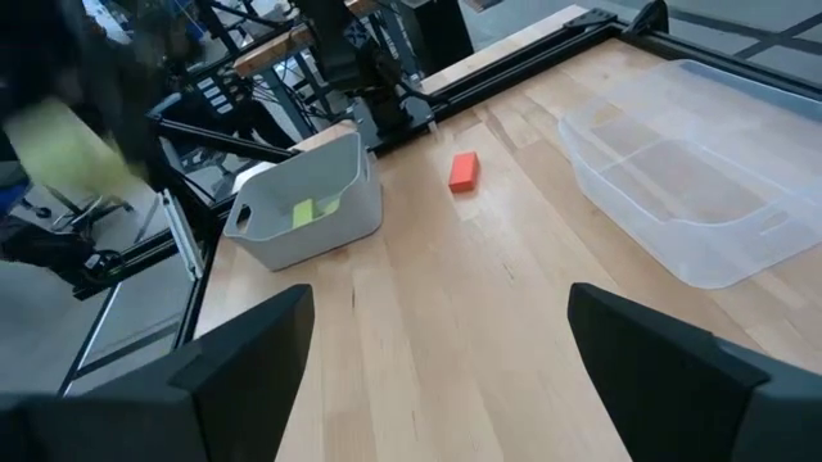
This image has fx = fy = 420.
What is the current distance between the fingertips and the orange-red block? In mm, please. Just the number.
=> 443
